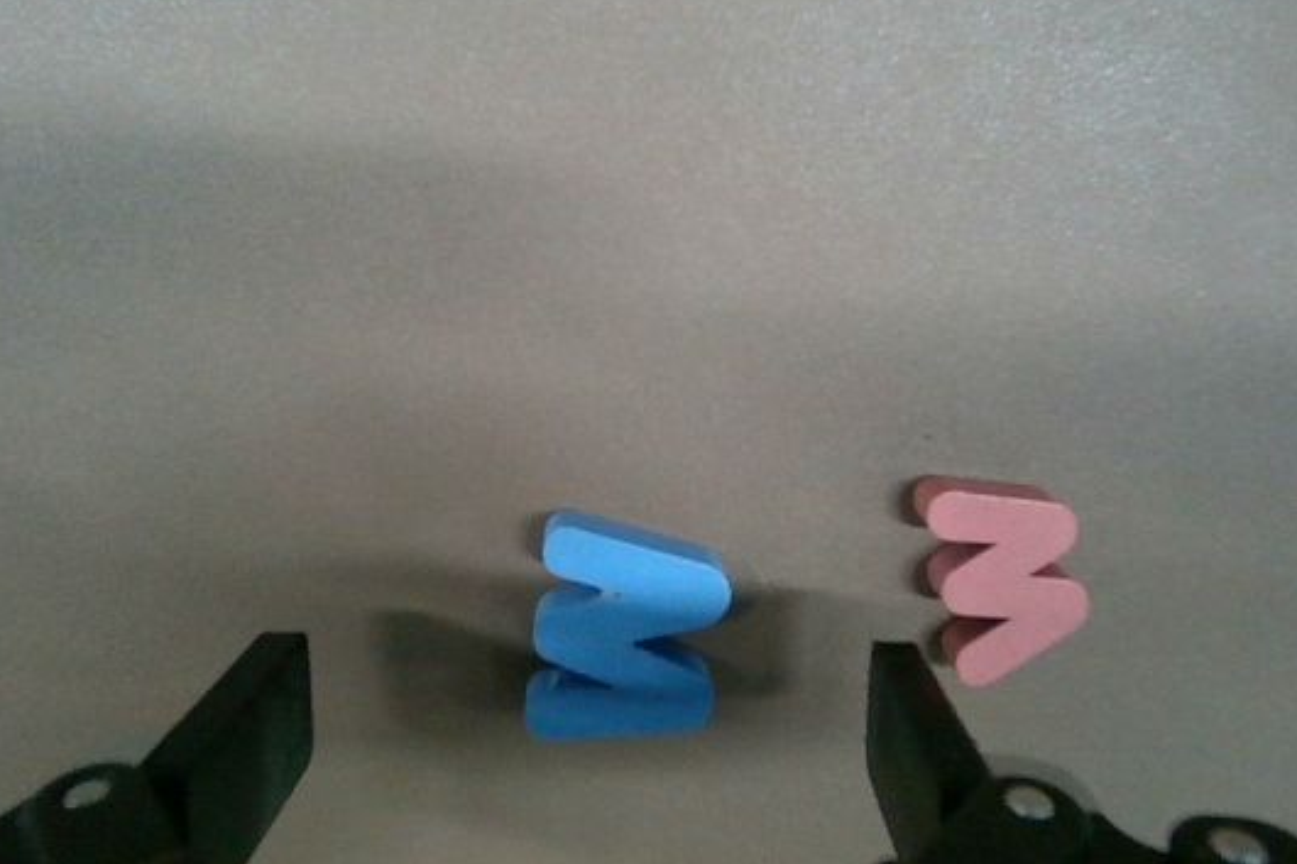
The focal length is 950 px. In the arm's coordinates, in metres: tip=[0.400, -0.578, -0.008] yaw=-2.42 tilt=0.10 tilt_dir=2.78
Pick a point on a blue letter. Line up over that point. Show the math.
Blue letter: pixel (625, 625)
Spot straight below the gripper: (591, 687)
Error right in the image ≈ 0.006 m
Error up in the image ≈ 0.015 m
Image right, in the arm's axes = (cos(yaw), sin(yaw)) = (cos(-2.42), sin(-2.42)) = (-0.751, -0.661)
Image up, in the arm's axes = (-sin(yaw), cos(yaw)) = (0.661, -0.751)
Move = error right × image right + error up × image up = 0.006 × (-0.751, -0.661) + 0.015 × (0.661, -0.751) = (0.005, -0.015) m
New position = tip + move = (0.400, -0.578) + (0.005, -0.015) = (0.405, -0.593) m
Distance to move = √(0.005² + (-0.015)²) = 0.016 m
Lined up before moving (within 0.02 m)? 0.016 < 0.02, so yes
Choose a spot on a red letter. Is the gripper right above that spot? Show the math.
Red letter: pixel (1004, 581)
Spot straight below the gripper: (591, 687)
Error right in the image ≈ 0.068 m
Error up in the image ≈ 0.020 m
Image right, in the arm's axes = (cos(yaw), sin(yaw)) = (cos(-2.42), sin(-2.42)) = (-0.751, -0.661)
Image up, in the arm's axes = (-sin(yaw), cos(yaw)) = (0.661, -0.751)
Move = error right × image right + error up × image up = 0.068 × (-0.751, -0.661) + 0.020 × (0.661, -0.751) = (-0.038, -0.060) m
New position = tip + move = (0.400, -0.578) + (-0.038, -0.060) = (0.362, -0.638) m
Distance to move = √((-0.038)² + (-0.060)²) = 0.071 m
Lined up (within 0.02 m)? 0.071 ≥ 0.02, so no
